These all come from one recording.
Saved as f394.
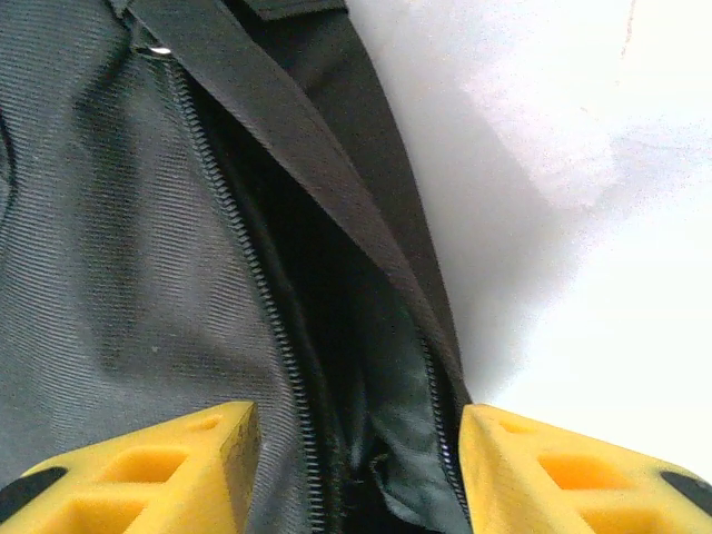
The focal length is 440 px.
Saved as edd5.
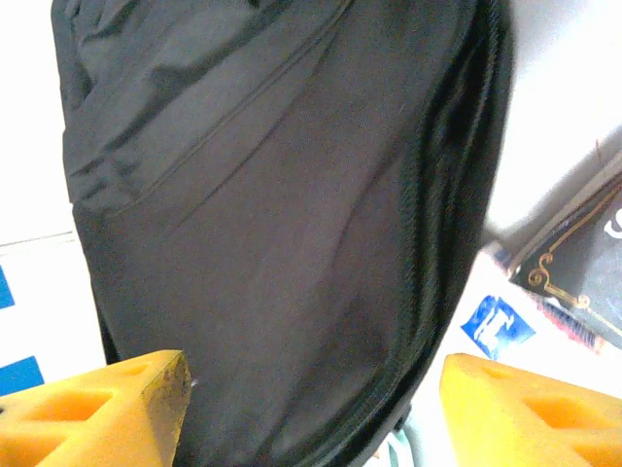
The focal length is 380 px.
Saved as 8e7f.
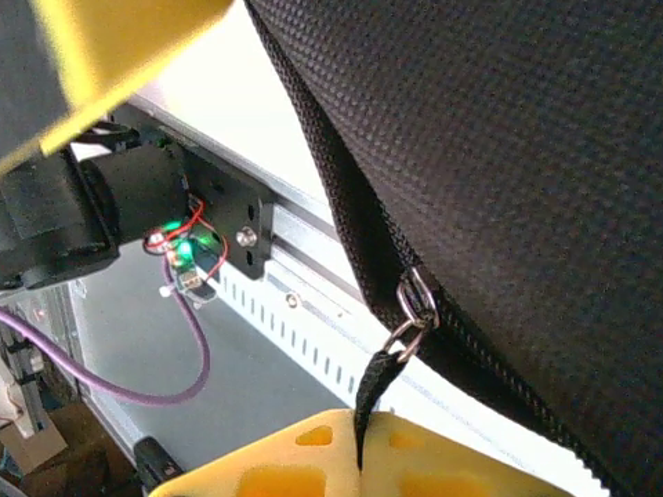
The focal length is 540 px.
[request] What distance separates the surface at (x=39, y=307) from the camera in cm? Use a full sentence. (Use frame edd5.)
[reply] The z-distance from the camera to the surface at (x=39, y=307) is 78 centimetres.
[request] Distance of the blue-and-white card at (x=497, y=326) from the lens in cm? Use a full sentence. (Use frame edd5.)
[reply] The blue-and-white card at (x=497, y=326) appears at a camera distance of 21 centimetres.
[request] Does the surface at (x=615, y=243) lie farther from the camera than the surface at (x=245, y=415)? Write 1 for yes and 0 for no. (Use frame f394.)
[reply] 1
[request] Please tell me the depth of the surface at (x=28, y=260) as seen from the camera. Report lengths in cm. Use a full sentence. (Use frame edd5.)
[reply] The z-distance from the camera to the surface at (x=28, y=260) is 82 centimetres.
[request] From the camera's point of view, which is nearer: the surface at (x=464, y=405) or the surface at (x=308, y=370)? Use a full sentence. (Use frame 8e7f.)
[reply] Of the two, the surface at (x=464, y=405) and the surface at (x=308, y=370), the one nearest the camera is the surface at (x=464, y=405).
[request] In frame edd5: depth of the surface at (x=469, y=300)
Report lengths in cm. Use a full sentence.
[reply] Seen from the camera, the surface at (x=469, y=300) lies at a depth of 22 centimetres.
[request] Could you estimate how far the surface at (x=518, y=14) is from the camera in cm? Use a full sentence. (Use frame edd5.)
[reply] Relative to the camera, the surface at (x=518, y=14) sits at a depth of 19 centimetres.
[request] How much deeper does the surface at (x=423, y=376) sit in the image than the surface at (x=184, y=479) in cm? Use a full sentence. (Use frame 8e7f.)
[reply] The camera's distance to the surface at (x=423, y=376) is greater than its distance to the surface at (x=184, y=479) by 22 centimetres.
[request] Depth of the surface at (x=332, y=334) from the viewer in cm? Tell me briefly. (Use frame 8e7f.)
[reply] The surface at (x=332, y=334) sits 34 centimetres from the camera.
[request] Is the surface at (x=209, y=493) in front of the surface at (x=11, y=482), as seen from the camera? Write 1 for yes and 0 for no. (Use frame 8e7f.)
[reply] 1
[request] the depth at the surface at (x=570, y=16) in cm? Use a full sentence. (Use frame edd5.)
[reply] Looking through the camera, the surface at (x=570, y=16) is about 17 centimetres away.
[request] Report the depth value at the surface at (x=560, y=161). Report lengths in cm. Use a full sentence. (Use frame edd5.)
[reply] Along the camera's viewing axis, the surface at (x=560, y=161) is 19 centimetres out.
